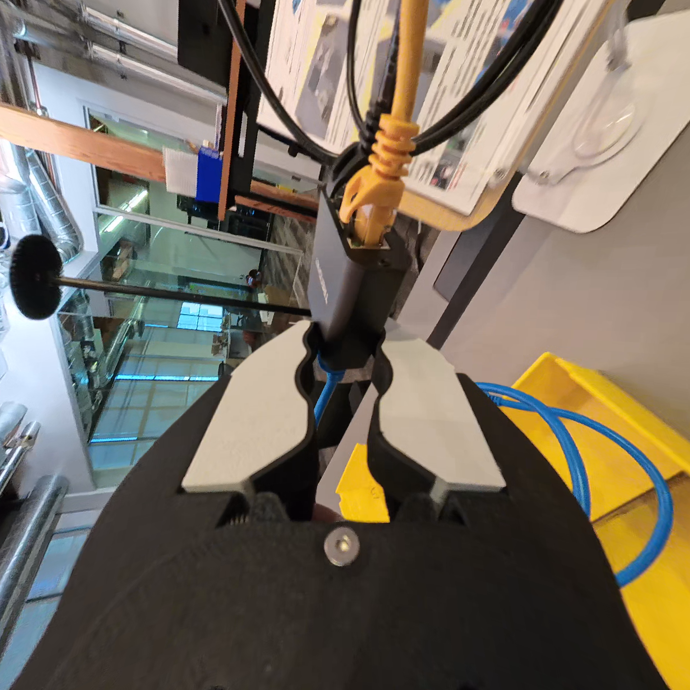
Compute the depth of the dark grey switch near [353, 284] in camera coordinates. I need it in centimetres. 9.1 cm.
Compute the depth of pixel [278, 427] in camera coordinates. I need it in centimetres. 7.5 cm.
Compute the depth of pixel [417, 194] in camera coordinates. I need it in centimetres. 38.5 cm.
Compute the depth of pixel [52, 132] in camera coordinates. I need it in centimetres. 184.7 cm.
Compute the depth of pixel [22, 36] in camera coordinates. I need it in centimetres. 200.8 cm.
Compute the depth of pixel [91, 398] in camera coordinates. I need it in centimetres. 451.4 cm.
